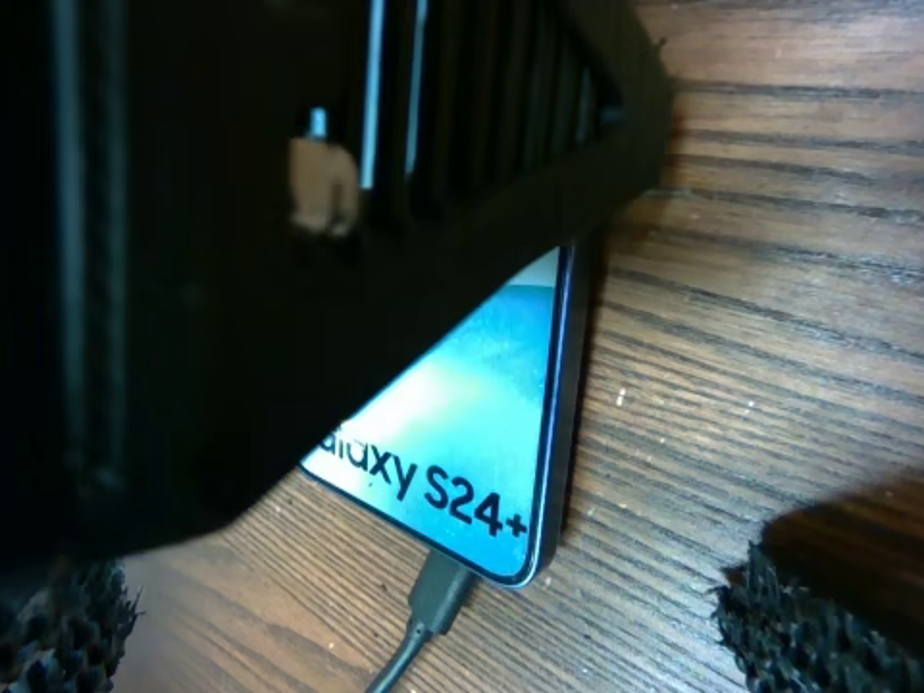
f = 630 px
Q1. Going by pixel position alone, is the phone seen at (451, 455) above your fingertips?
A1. Yes.

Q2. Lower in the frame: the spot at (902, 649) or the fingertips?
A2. The spot at (902, 649).

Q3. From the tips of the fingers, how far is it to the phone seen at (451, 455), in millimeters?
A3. 30 mm.

